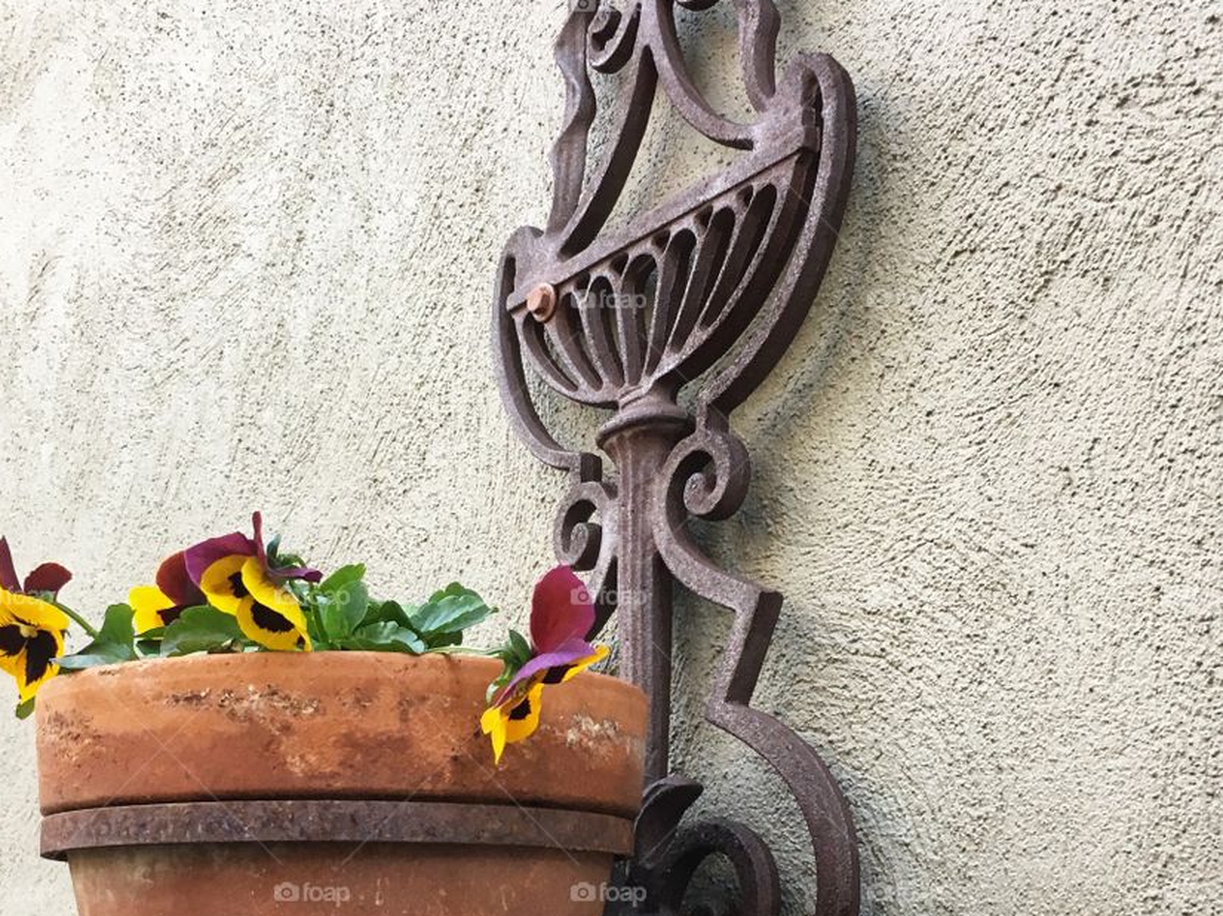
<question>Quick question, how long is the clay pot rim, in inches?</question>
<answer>5.5</answer>
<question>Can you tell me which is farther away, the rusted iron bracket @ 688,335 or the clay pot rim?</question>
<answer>rusted iron bracket</answer>
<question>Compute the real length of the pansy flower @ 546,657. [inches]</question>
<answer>1.9</answer>
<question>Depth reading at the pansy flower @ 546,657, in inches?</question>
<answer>23.9</answer>
